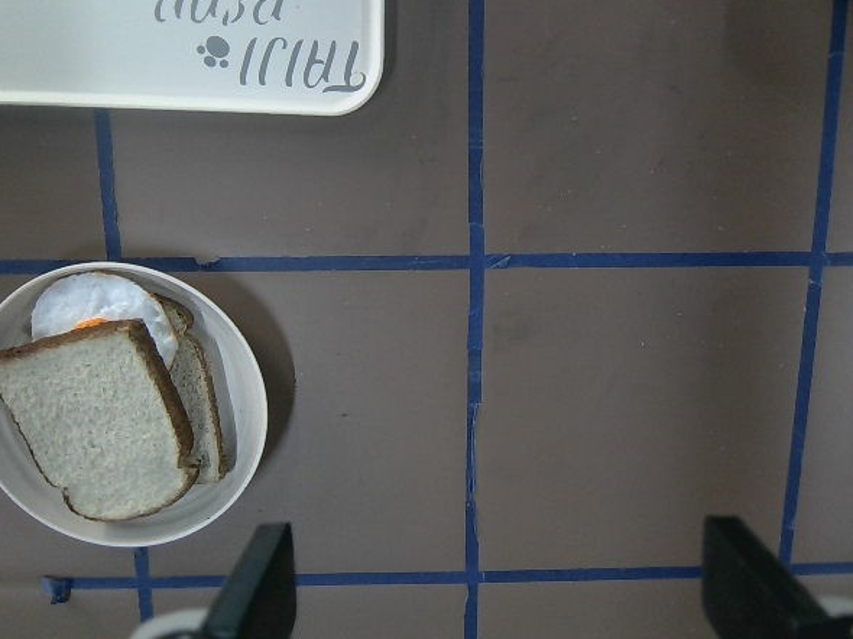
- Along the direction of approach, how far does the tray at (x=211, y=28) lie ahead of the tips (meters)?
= 0.287
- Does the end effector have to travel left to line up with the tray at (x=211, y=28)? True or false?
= True
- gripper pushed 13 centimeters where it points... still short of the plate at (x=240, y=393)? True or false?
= True
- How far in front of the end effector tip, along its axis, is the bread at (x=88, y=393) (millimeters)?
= 262
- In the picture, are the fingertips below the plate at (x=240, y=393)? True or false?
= True
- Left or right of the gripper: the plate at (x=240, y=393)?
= left
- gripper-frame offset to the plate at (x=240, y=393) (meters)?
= left 0.155, down 0.048, forward 0.306
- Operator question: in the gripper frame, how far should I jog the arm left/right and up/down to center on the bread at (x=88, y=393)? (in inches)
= left 9.4, down 1.4
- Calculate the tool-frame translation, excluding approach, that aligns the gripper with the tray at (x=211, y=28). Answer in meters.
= left 0.160, up 0.194
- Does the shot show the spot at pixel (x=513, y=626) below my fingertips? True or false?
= True
